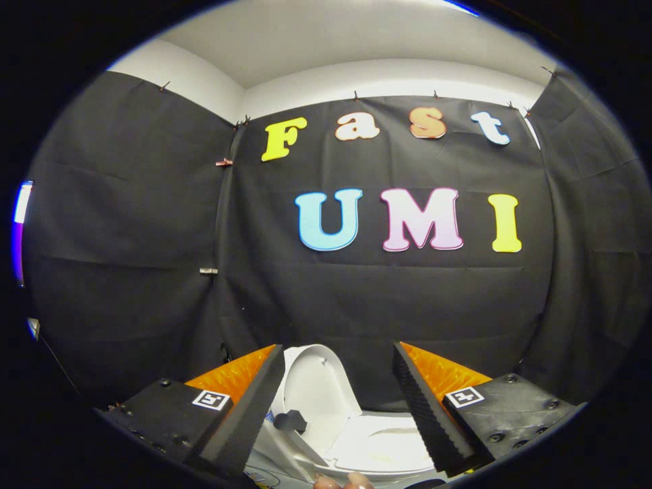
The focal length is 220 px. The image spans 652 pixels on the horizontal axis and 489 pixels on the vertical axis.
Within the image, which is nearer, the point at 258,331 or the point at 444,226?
the point at 444,226

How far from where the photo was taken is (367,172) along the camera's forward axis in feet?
3.384

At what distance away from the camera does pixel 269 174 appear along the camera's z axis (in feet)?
3.943

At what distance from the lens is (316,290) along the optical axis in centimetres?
98.4

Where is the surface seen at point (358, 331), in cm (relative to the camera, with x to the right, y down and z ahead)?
(13.8, 43.6, 90.3)

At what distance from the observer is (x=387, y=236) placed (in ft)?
3.065

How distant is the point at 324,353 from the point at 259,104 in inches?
79.48

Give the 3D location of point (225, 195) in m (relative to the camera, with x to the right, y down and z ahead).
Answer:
(-0.614, -0.347, 1.237)

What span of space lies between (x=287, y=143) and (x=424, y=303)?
48.98 inches

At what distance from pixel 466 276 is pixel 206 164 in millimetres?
1554

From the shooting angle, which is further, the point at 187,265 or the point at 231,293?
the point at 231,293

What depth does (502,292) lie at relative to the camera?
72.8cm

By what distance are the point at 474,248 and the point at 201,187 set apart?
1.442 meters

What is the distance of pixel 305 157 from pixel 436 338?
1230 mm

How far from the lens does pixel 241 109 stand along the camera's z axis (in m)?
1.540

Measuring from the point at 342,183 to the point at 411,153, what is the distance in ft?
1.318

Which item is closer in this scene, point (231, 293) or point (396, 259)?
point (396, 259)

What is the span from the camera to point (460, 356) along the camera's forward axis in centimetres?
74.4

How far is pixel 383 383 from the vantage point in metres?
0.827

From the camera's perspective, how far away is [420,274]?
859mm

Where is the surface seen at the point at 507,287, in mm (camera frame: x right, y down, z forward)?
(796, 210, 723)
